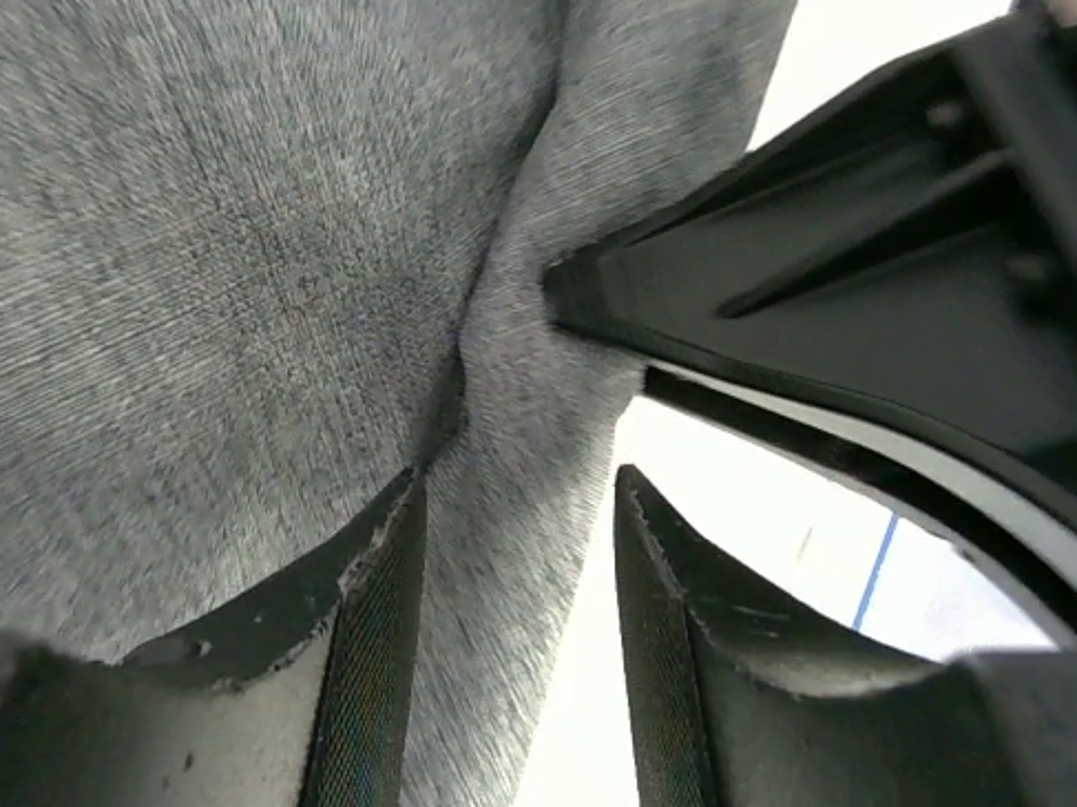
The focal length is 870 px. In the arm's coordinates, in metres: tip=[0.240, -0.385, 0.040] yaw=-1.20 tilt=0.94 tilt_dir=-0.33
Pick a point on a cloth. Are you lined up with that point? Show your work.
Cloth: pixel (206, 135)
Going straight down, the gripper lands at: (407, 435)
Offset right in the picture ≈ -0.038 m
Offset up in the picture ≈ 0.057 m
Picture right, in the arm's axes = (cos(yaw), sin(yaw)) = (cos(-1.20), sin(-1.20)) = (0.362, -0.932)
Picture up, in the arm's axes = (-sin(yaw), cos(yaw)) = (0.932, 0.362)
Move = offset right × picture right + offset up × picture up = -0.038 × (0.362, -0.932) + 0.057 × (0.932, 0.362) = (0.039, 0.056) m
Goal = tip + move = (0.240, -0.385) + (0.039, 0.056) = (0.279, -0.329) m
Length of the move = √(0.039² + 0.056²) = 0.068 m
Lined up (within 0.02 m)? 0.068 ≥ 0.02, so no
